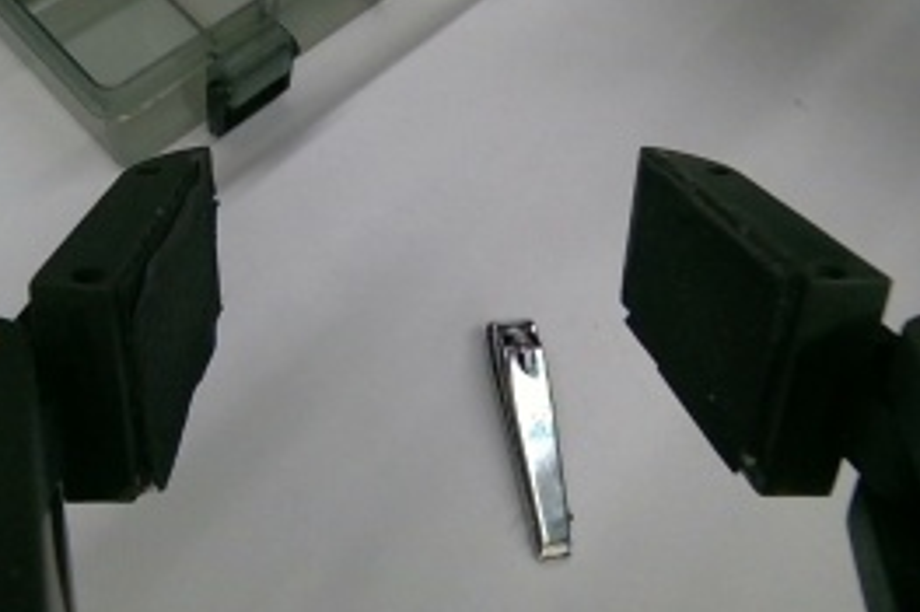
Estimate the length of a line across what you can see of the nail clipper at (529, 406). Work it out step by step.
True size ≈ 5.7 cm
Edges: (509, 322), (566, 557)
Apparent size = sqrt((566 - 509)^2 + (557 - 322)^2) = 242 px
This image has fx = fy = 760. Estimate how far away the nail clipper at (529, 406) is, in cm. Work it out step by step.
Depth = focal length * true size / apparent size = 760 * 5.7 / 242 = 17.9 cm
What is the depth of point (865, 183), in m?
0.25
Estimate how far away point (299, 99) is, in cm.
22.5
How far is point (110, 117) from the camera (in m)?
0.17
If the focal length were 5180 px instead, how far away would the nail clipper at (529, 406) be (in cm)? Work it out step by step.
Depth = focal length * true size / apparent size = 5180 * 5.7 / 242 = 122.0 cm
